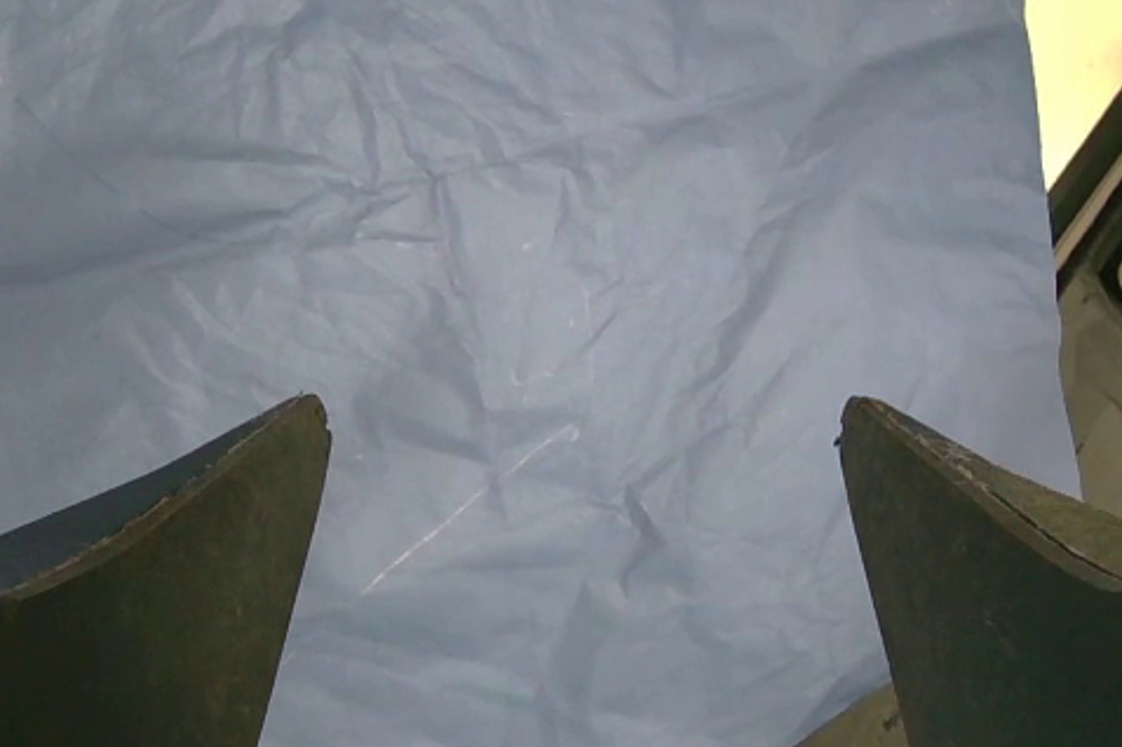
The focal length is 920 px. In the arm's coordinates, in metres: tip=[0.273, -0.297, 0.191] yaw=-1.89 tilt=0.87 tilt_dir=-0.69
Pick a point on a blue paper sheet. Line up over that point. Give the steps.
Blue paper sheet: at (543, 99)
Spot straight below the gripper: (381, 321)
Error right in the picture ≈ 0.057 m
Error up in the picture ≈ 0.076 m
Picture right, in the arm's axes = (cos(yaw), sin(yaw)) = (cos(-1.89), sin(-1.89)) = (-0.314, -0.949)
Picture up, in the arm's axes = (-sin(yaw), cos(yaw)) = (0.949, -0.314)
Move = error right × picture right + error up × picture up = 0.057 × (-0.314, -0.949) + 0.076 × (0.949, -0.314) = (0.054, -0.078) m
Target = tip + move = (0.273, -0.297) + (0.054, -0.078) = (0.327, -0.375) m
Distance to move = √(0.054² + (-0.078)²) = 0.095 m
Lined up before moving (within 0.02 m)? 0.095 ≥ 0.02, so no
